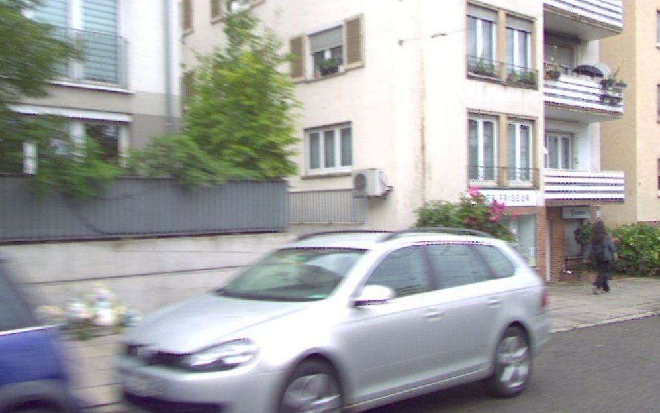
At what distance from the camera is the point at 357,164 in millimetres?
18466

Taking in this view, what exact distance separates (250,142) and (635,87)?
20548mm

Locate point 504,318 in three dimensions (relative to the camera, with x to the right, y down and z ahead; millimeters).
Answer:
(1497, 948, 6125)

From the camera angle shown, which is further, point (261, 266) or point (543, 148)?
point (543, 148)

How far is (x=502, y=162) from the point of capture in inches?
743

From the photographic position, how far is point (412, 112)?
18.0 meters

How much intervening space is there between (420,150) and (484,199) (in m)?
2.95

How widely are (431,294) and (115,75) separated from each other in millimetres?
9600

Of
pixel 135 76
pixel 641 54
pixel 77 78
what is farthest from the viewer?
pixel 641 54

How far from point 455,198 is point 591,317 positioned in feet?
20.4

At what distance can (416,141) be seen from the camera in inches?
710

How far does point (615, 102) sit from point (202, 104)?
1500cm

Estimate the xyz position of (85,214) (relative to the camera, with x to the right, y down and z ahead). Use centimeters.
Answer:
(-341, 10, 873)

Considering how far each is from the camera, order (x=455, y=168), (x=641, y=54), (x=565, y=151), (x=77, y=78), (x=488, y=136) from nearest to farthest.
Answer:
(x=77, y=78) < (x=455, y=168) < (x=488, y=136) < (x=565, y=151) < (x=641, y=54)

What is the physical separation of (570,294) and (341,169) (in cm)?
689

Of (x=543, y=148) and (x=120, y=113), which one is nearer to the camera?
(x=120, y=113)

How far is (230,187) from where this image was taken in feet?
35.1

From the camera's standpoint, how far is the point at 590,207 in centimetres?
2336

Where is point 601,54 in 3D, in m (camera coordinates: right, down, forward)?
(9.23, -5.09, 25.03)

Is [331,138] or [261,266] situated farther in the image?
[331,138]

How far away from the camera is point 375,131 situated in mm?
18047

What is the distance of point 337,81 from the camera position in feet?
62.0

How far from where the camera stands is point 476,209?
15573 mm
